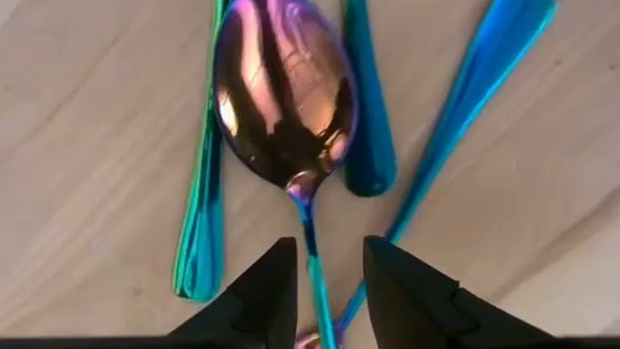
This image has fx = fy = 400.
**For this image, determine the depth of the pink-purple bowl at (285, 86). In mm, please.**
118 millimeters.

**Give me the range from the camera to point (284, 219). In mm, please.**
146 millimeters.

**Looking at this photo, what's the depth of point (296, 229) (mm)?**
147 millimeters.

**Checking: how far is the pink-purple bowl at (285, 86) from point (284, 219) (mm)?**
51 millimeters.

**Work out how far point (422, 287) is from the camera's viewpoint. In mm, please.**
75 millimeters.

